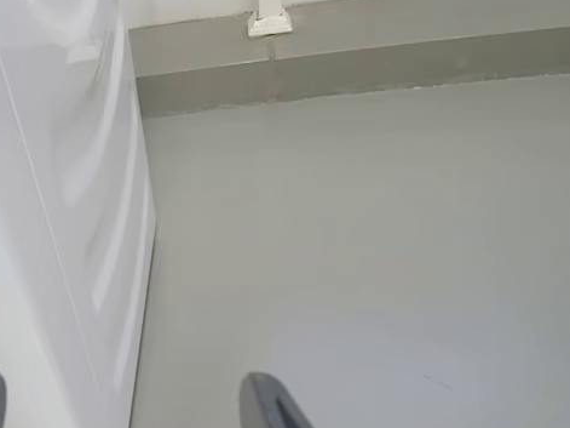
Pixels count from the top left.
1. I want to know how far point (378, 338) is from the camera. [cm] Just the number.
58.8
2. I want to know how far point (265, 314) is from the camera. [cm] Just the number.
61.4
3. Checking: how far is point (239, 79) from my camera right now (cm)? Just the number.
95.3
4. Is point (436, 266) nearer to the point the photo was taken from than point (228, 9)? Write 1 for yes and 0 for no.
1
5. Point (464, 391) and point (245, 182): which is further from the camera?
point (245, 182)
